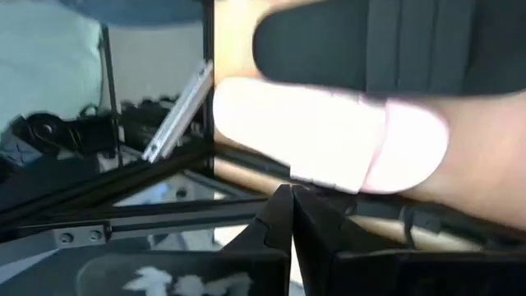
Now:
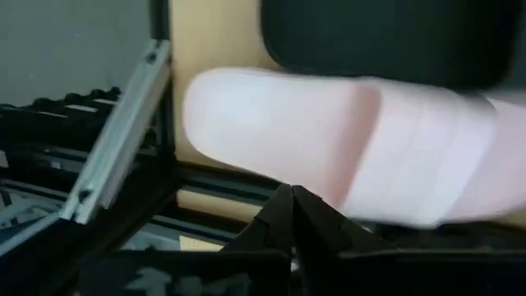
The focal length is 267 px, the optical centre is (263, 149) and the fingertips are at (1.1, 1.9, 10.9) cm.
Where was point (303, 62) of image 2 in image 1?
[278, 73]
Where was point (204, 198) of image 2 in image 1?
[229, 167]
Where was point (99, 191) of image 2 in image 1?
[161, 146]
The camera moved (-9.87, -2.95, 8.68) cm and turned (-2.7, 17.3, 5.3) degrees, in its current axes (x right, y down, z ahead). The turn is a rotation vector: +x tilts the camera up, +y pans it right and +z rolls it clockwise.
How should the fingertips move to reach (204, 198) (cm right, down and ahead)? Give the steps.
In image 1: (229, 167)
Lens distortion: small
Without the rotation = (229, 167) rotated by (2.7, -17.3, -5.3) degrees = (143, 163)
Parallax in x = 143 - 204 = -61 px
Pixels from centre = 143 - 263 = -120 px
Depth = (focal length * move right - pixels from centre * move ahead) / parallax = (267 * (-9.87) - (-120) * 8.68) / (-61) = (-2635.29 - (-1041.6)) / (-61) = -1593.69 / (-61) = 26.1 cm
Right of the camera = (x - centre x) * depth / focal length = (204 - 263) * 26.1 / 267 = -5.8 cm
Down from the camera = (y - centre y) * depth / focal length = (198 - 149) * 26.1 / 267 = 4.8 cm
Offset = (right, down, depth) - fingertips = (-5.8, 4.8, 26.1) - (1.1, 1.9, 10.9) = (-6.9, 2.9, 15.2) cm
Between the fingers? no
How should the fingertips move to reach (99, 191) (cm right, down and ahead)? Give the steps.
In image 1: (161, 146)
Lens distortion: small
Without the rotation = (161, 146) rotated by (2.7, -17.3, -5.3) degrees = (52, 147)
Parallax in x = 52 - 99 = -47 px
Pixels from centre = 52 - 263 = -211 px
Depth = (focal length * move right - pixels from centre * move ahead) / parallax = (267 * (-9.87) - (-211) * 8.68) / (-47) = (-2635.29 - (-1831.48)) / (-47) = -803.81 / (-47) = 17.1 cm
Right of the camera = (x - centre x) * depth / focal length = (99 - 263) * 17.1 / 267 = -10.5 cm
Down from the camera = (y - centre y) * depth / focal length = (191 - 149) * 17.1 / 267 = 2.7 cm
Offset = (right, down, depth) - fingertips = (-10.5, 2.7, 17.1) - (1.1, 1.9, 10.9) = (-11.6, 0.8, 6.2) cm
Between the fingers? no
